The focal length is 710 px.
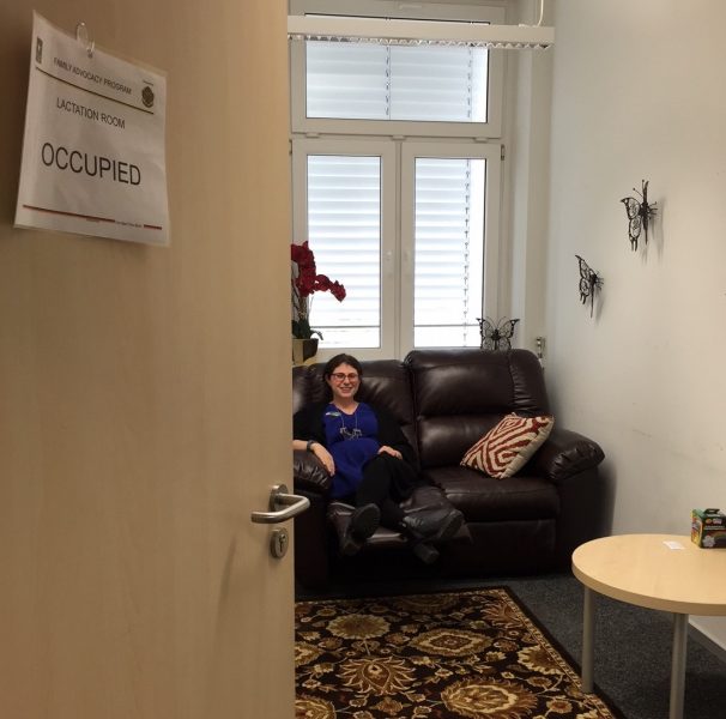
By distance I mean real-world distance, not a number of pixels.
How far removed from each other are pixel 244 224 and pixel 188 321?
221 millimetres

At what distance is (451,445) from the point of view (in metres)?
3.77

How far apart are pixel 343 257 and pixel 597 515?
2065 millimetres

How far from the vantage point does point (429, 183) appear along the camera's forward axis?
436 centimetres

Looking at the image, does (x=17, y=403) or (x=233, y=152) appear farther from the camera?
(x=233, y=152)

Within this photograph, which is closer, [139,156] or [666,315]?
[139,156]

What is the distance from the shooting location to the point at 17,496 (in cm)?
68

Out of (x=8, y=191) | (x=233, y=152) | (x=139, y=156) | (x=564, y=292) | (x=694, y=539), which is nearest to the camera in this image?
(x=8, y=191)

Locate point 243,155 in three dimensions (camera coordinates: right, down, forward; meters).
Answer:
(-0.18, -0.31, 1.09)

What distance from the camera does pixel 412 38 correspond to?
10.0 feet

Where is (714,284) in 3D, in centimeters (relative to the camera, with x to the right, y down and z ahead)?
(130, -28, 263)

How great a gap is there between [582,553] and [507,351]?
1.84 metres

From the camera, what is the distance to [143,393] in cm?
87

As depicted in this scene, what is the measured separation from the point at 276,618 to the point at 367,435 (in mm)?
2322

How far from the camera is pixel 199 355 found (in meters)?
0.99

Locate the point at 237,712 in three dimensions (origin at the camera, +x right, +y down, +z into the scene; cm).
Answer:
(-20, 55, 111)

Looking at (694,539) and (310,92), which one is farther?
(310,92)

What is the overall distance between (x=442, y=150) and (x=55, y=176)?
388 centimetres

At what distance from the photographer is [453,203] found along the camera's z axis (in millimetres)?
4395

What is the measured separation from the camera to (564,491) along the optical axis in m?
3.31

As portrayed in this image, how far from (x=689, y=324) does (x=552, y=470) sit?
938mm

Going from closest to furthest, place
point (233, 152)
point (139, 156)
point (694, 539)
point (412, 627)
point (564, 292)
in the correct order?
point (139, 156)
point (233, 152)
point (694, 539)
point (412, 627)
point (564, 292)

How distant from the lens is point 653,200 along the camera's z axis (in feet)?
9.97
